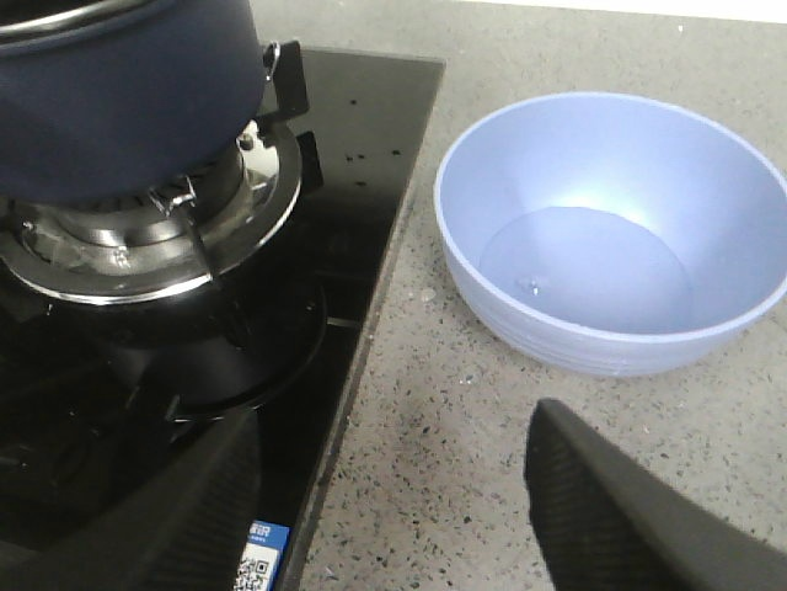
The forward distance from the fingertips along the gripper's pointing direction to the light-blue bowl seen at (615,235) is 21.3cm.
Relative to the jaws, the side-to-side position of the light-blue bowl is 11.9cm to the right.
